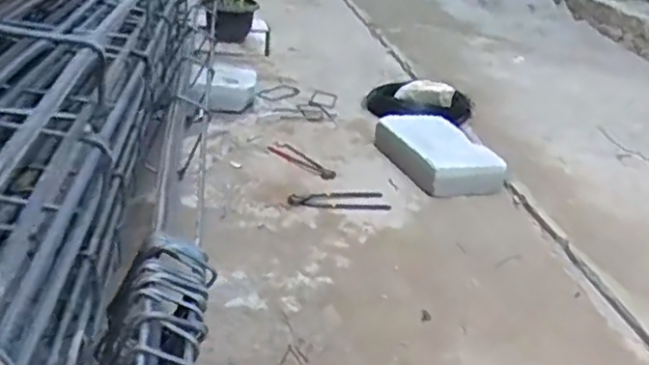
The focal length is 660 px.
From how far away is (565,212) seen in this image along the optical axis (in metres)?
1.39

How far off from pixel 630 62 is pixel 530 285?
186.1cm

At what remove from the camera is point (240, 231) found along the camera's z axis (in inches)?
47.13

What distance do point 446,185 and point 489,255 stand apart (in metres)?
0.23

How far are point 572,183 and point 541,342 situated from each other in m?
0.61

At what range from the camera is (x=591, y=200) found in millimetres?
1386

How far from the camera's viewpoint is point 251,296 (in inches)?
40.76

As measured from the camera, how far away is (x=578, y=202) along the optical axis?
1422 mm

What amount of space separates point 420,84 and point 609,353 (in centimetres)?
99.8

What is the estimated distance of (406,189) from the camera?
144.6 cm

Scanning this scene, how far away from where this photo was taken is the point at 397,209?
53.10 inches

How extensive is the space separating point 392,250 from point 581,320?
0.34 m

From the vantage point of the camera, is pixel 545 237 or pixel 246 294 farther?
pixel 545 237

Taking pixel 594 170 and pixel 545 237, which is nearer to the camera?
pixel 545 237

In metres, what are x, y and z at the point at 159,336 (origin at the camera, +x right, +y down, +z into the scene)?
(-0.163, 0.152, 0.654)

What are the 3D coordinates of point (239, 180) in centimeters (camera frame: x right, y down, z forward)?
(-17.9, -0.5, 140.3)

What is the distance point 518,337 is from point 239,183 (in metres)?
0.65

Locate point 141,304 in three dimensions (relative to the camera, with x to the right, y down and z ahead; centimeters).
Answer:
(-18.3, 12.2, 66.1)

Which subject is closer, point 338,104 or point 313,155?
point 313,155

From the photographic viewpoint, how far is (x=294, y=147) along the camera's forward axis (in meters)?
1.57

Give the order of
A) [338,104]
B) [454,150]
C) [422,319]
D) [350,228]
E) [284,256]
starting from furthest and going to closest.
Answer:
[338,104], [454,150], [350,228], [284,256], [422,319]

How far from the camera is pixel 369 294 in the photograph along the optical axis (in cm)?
106.9

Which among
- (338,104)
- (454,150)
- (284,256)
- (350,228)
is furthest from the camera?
(338,104)
